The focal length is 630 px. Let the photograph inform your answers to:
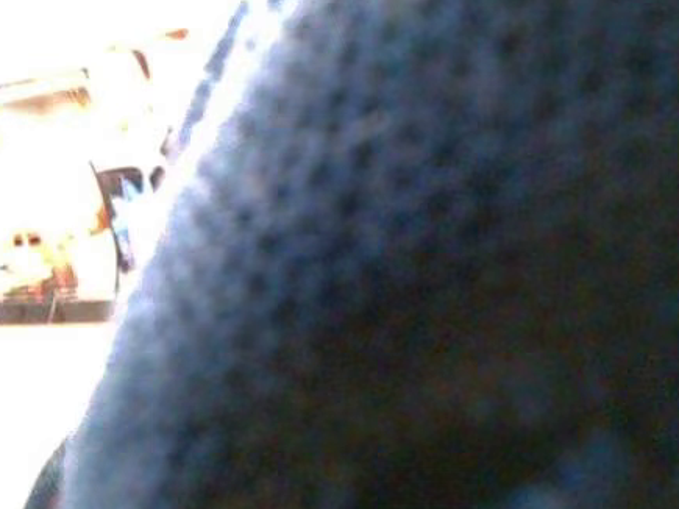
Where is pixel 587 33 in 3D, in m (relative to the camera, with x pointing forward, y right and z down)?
(0.060, 0.025, -0.022)

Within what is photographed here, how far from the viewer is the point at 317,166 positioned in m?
0.067

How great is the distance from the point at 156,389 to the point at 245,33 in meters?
0.039

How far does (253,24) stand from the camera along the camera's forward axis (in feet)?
0.206

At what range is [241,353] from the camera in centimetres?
6.7

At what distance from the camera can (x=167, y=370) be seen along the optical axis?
70mm

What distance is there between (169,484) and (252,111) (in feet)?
0.131

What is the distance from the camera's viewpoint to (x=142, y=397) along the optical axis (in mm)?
70

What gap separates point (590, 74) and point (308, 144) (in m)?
0.030

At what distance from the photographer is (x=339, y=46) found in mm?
60

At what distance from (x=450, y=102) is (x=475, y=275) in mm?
19

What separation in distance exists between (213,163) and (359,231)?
1.8cm

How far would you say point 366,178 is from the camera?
0.226 feet

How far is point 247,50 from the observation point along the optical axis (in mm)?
64

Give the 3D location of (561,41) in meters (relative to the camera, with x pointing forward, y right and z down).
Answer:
(0.060, 0.022, -0.021)

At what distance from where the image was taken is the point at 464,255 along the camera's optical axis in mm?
69

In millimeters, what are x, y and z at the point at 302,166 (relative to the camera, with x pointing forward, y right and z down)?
(67, -4, -9)
